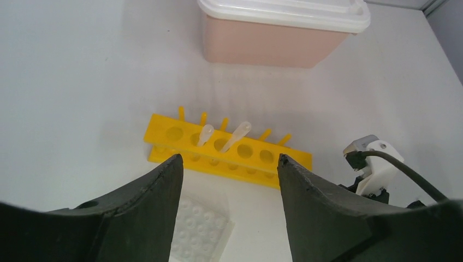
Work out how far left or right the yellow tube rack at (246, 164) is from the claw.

It comes to 2.0 cm to the right.

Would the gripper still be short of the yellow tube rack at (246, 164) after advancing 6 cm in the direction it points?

yes

